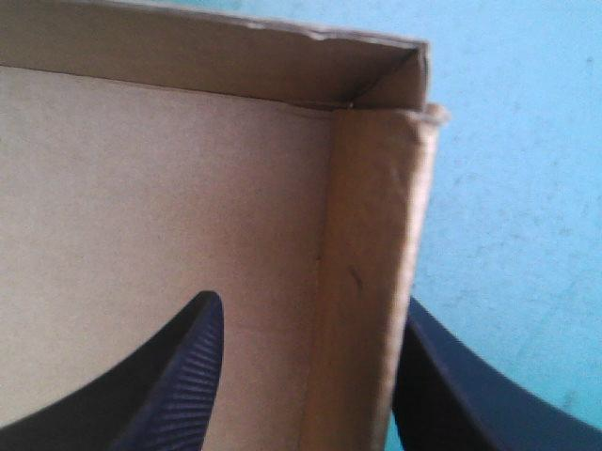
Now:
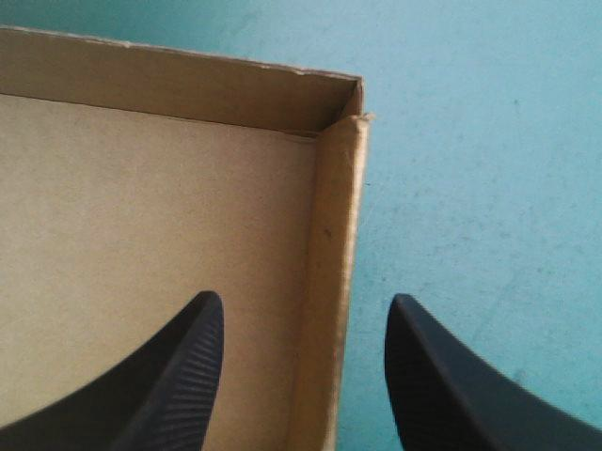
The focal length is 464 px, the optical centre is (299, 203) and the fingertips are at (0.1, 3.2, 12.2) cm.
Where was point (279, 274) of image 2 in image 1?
[285, 284]
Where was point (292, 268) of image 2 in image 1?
[300, 276]
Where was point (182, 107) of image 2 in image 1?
[151, 72]
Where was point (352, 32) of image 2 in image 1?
out of view
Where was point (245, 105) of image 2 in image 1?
[237, 72]
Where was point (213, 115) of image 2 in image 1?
[193, 82]
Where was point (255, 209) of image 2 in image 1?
[253, 205]
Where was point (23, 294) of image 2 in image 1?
out of view
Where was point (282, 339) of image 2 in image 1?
[288, 350]
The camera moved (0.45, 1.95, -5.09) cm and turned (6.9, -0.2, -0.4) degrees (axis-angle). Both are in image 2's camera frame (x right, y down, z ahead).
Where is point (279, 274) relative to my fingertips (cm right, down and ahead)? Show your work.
In image 1: (285, 284)
Lens distortion: small
Without the rotation = (285, 284) rotated by (-6.9, 0.2, 0.4) degrees = (285, 343)
Disparity in y = 343 − 274 = 69 px
Pixels from centre = 343 − 203 = 140 px
Depth = (focal length × move down − pixels from centre × move ahead) ÷ disparity = (464 × 1.95 − 140 × (-5.09)) ÷ 69 = (904.8 − (-712.6)) ÷ 69 = 1617.4 ÷ 69 = 23.4 cm
Right of the camera = (x − centre x) × depth ÷ focal length = (279 − 299) × 23.4 ÷ 464 = -1.0 cm
Down from the camera = (y − centre y) × depth ÷ focal length = (274 − 203) × 23.4 ÷ 464 = 3.6 cm
Offset = (right, down, depth) − fingertips = (-1.0, 3.6, 23.4) − (0.1, 3.2, 12.2) = (-1.1, 0.4, 11.2) cm
Between the fingers? no
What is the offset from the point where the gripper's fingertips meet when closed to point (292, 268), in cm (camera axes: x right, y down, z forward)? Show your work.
In image 1: (300, 276)
Lens distortion: small
Without the rotation = (300, 276) rotated by (-6.9, 0.2, 0.4) degrees = (301, 335)
Disparity in y = 335 − 268 = 67 px
Pixels from centre = 335 − 203 = 132 px
Depth = (focal length × move down − pixels from centre × move ahead) ÷ disparity = (464 × 1.95 − 132 × (-5.09)) ÷ 67 = (904.8 − (-671.88)) ÷ 67 = 1576.68 ÷ 67 = 23.5 cm
Right of the camera = (x − centre x) × depth ÷ focal length = (292 − 299) × 23.5 ÷ 464 = -0.4 cm
Down from the camera = (y − centre y) × depth ÷ focal length = (268 − 203) × 23.5 ÷ 464 = 3.3 cm
Offset = (right, down, depth) − fingertips = (-0.4, 3.3, 23.5) − (0.1, 3.2, 12.2) = (-0.5, 0.1, 11.3) cm
Between the fingers? no
